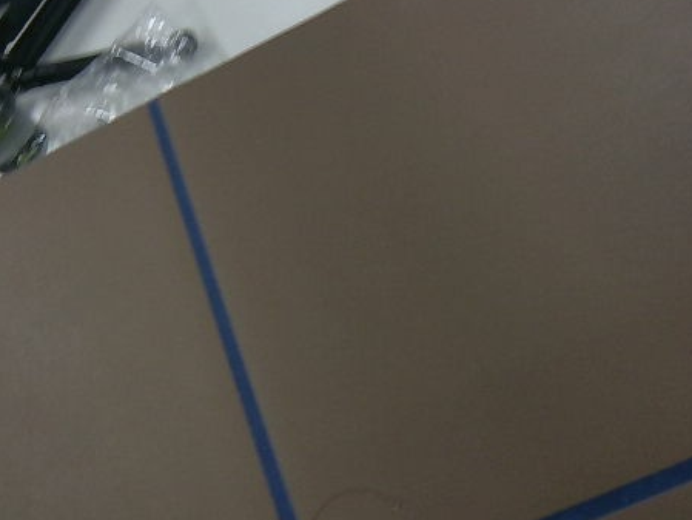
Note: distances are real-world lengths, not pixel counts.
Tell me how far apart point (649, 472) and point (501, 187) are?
181 millimetres

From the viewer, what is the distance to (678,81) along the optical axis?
0.453 metres

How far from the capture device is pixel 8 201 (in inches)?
21.53

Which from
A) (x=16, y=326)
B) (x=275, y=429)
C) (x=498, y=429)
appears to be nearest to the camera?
(x=498, y=429)

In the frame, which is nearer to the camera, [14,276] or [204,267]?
[204,267]

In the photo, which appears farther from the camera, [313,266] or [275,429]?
[313,266]

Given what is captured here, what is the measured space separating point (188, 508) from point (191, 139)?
265 mm

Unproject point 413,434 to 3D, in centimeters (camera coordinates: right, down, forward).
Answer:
(3.6, 9.4, 38.7)

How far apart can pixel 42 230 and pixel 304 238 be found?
207 millimetres

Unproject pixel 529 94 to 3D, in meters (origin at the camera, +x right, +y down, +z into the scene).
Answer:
(0.118, -0.106, 0.475)

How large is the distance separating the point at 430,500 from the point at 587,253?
16.3cm

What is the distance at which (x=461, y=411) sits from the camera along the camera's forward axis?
1.272 ft

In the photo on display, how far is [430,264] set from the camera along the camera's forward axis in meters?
0.433

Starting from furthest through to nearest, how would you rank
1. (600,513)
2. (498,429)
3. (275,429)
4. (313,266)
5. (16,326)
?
(16,326), (313,266), (275,429), (498,429), (600,513)

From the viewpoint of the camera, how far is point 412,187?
0.461 metres

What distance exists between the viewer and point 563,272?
16.19 inches

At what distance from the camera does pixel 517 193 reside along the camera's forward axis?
442 mm

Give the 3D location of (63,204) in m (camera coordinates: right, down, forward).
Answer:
(-0.213, -0.042, 0.529)

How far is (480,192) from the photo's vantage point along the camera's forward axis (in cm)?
44.9

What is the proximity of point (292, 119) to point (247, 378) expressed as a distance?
19.3cm

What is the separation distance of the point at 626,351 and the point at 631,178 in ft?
0.352

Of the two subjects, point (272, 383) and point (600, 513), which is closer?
point (600, 513)

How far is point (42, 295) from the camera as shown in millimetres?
490
